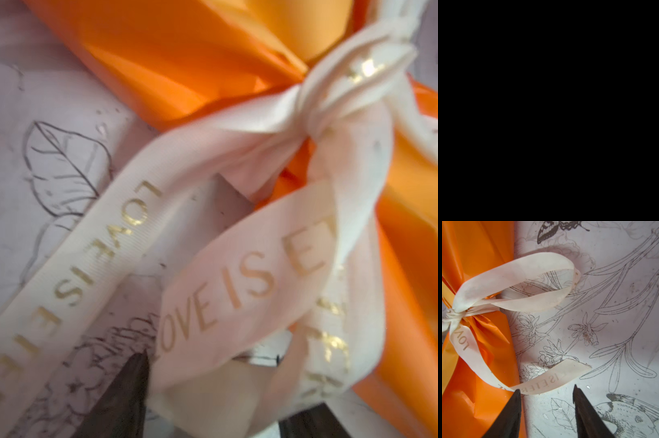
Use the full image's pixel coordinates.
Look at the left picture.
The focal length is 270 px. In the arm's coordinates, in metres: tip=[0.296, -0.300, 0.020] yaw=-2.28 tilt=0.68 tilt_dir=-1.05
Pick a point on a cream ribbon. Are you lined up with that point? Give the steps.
Cream ribbon: pixel (338, 92)
Going straight down, the gripper lands at: (200, 363)
Gap right in the image ≈ 0.020 m
Gap up in the image ≈ 0.072 m
Image right, in the arm's axes = (cos(yaw), sin(yaw)) = (cos(-2.28), sin(-2.28)) = (-0.651, -0.759)
Image up, in the arm's axes = (-sin(yaw), cos(yaw)) = (0.759, -0.651)
Move = gap right × image right + gap up × image up = 0.020 × (-0.651, -0.759) + 0.072 × (0.759, -0.651) = (0.042, -0.062) m
Goal = tip + move = (0.296, -0.300) + (0.042, -0.062) = (0.338, -0.362) m
Distance to move = √(0.042² + (-0.062)²) = 0.075 m
Lined up (within 0.02 m)? 0.075 ≥ 0.02, so no
